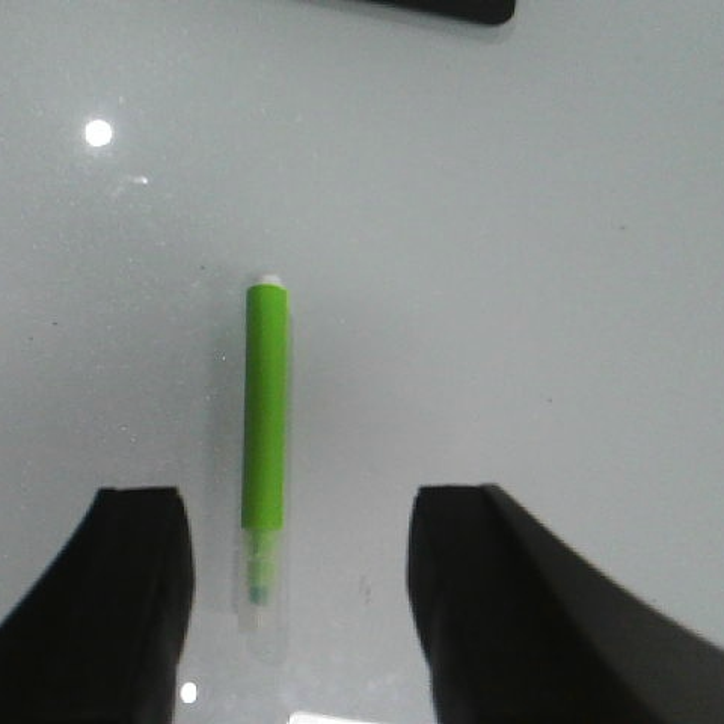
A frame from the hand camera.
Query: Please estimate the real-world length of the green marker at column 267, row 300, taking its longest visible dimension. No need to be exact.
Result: around 126 millimetres
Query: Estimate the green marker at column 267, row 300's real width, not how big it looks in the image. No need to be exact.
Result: around 16 millimetres
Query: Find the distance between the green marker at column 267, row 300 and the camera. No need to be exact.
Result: around 292 millimetres
